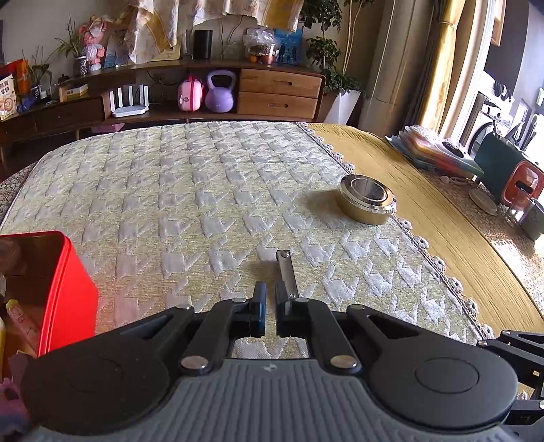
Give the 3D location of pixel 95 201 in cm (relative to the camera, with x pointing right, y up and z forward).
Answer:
(-20.7, 3.0, 25.2)

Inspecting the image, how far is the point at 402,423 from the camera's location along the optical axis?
0.118 feet

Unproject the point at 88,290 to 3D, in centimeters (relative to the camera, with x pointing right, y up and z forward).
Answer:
(-13.6, -4.8, 15.3)

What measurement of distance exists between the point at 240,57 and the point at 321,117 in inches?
27.35

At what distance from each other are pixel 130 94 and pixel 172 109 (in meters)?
0.329

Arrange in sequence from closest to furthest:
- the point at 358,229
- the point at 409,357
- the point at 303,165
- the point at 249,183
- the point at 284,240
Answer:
the point at 409,357 → the point at 284,240 → the point at 358,229 → the point at 249,183 → the point at 303,165

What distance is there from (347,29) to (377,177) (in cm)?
149.7

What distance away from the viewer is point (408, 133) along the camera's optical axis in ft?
1.673

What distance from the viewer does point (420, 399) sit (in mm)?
41

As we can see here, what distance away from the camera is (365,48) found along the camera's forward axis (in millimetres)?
1352

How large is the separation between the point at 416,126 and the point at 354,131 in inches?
6.71

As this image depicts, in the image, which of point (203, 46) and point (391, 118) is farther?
point (391, 118)

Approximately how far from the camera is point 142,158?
33.0 centimetres

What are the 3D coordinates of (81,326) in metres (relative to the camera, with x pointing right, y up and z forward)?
(-0.127, -0.067, 0.128)

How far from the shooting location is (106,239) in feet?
0.702

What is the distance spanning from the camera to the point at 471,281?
235mm

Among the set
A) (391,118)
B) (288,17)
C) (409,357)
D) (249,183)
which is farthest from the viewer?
(391,118)

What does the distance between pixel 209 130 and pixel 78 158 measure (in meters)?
0.232

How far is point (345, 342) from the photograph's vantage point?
0.226ft

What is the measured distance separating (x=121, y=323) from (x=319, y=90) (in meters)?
1.603

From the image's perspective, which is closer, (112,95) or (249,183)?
(249,183)

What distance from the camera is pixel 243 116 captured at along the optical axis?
144.2 centimetres

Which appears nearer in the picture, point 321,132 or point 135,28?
point 321,132
